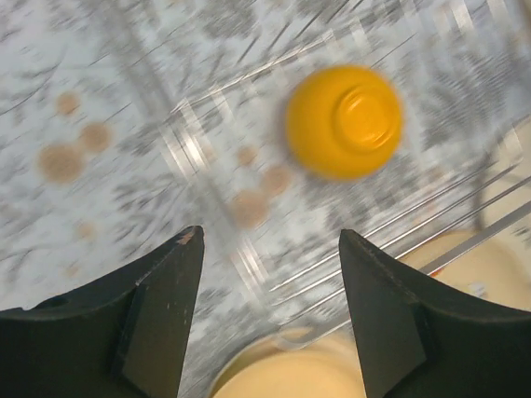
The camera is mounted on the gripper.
If the image were cropped to keep only x >= width / 2, would the part of the yellow plate at (x=489, y=272) be cut out?
No
Is the yellow plate at (x=489, y=272) most distant from the left or right edge of the photo?
Left
